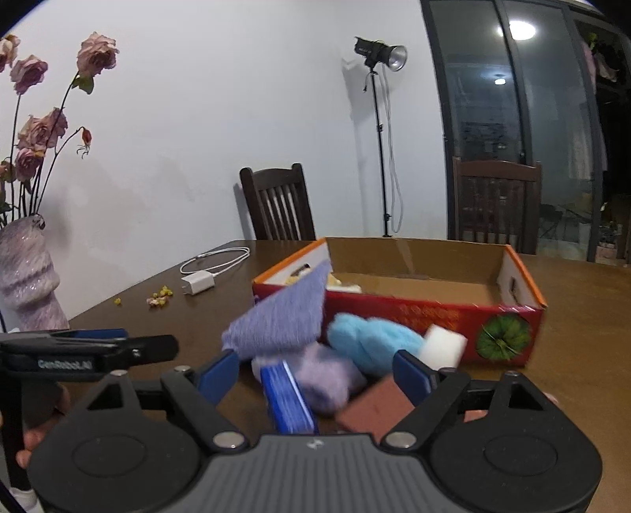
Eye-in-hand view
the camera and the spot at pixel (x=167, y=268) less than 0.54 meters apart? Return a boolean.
False
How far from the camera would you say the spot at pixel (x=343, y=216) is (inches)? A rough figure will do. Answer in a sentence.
The spot at pixel (x=343, y=216) has a depth from the camera of 69 inches.
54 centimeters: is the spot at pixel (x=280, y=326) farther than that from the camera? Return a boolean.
False
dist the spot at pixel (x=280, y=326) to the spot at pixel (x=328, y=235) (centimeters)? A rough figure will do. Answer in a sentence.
The distance from the spot at pixel (x=280, y=326) to the spot at pixel (x=328, y=235) is 139 centimeters.
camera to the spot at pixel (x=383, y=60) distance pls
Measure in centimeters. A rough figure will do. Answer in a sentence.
From the lens, the spot at pixel (x=383, y=60) is about 130 centimeters away.
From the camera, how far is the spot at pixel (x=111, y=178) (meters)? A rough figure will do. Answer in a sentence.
In this image, the depth of the spot at pixel (x=111, y=178) is roughly 0.54 meters.
